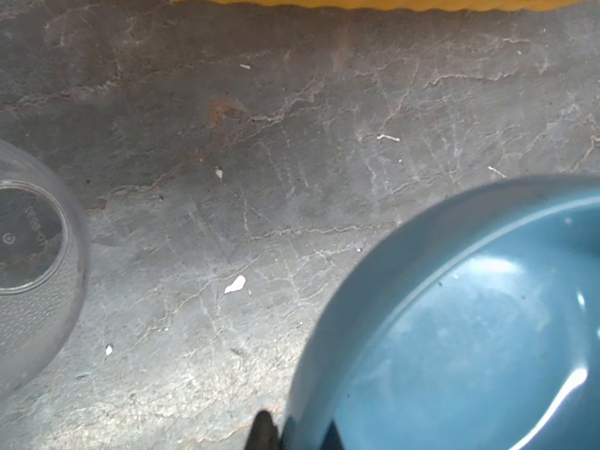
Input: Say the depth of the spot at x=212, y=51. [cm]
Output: 21.1
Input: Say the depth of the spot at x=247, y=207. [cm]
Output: 22.5
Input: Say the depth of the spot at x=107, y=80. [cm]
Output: 19.5
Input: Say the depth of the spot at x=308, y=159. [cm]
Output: 23.5
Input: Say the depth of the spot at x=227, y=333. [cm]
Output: 22.9
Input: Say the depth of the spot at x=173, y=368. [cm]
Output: 22.0
